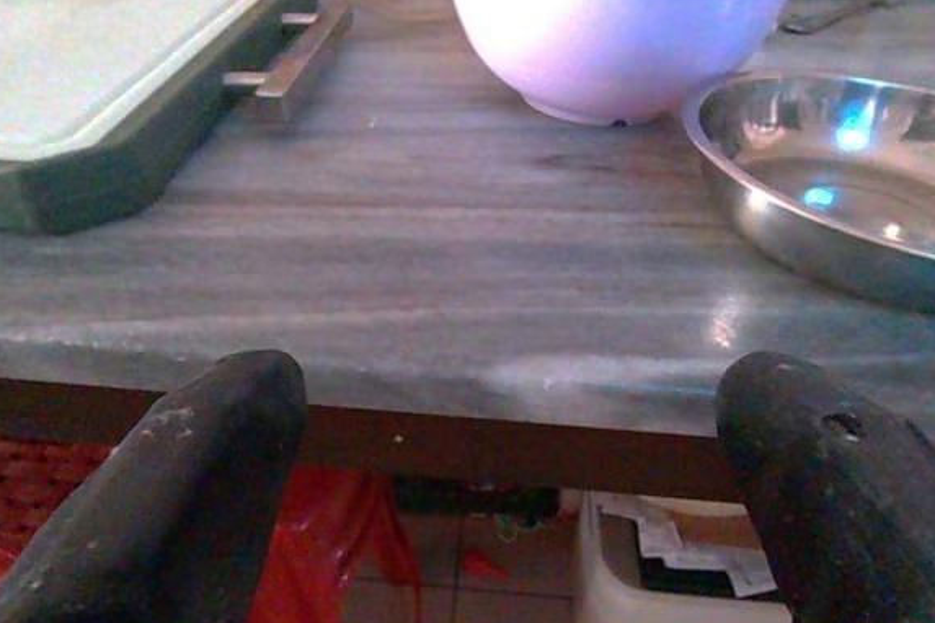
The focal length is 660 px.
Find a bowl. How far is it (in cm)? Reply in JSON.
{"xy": [601, 41], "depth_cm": 23.1}
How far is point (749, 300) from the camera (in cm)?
19.3
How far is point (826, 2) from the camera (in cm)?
44.8
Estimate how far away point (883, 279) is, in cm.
17.7
